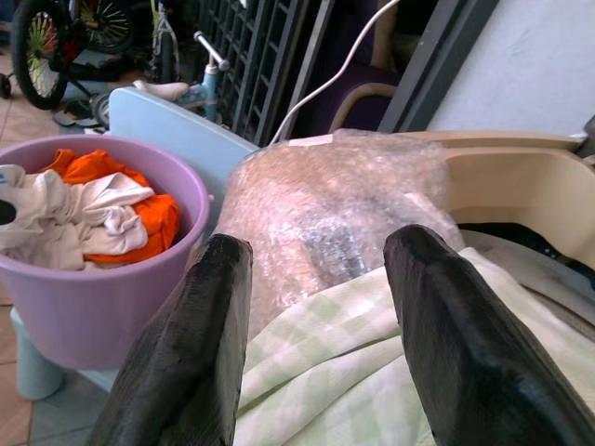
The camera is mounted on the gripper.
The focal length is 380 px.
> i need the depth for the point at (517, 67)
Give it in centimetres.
62.2 cm
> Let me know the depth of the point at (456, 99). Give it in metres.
0.719 m
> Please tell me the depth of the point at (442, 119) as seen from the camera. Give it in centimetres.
75.3 cm
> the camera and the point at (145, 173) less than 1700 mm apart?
yes
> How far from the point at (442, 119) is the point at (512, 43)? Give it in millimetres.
172 mm
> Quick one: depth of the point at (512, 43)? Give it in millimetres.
626 mm
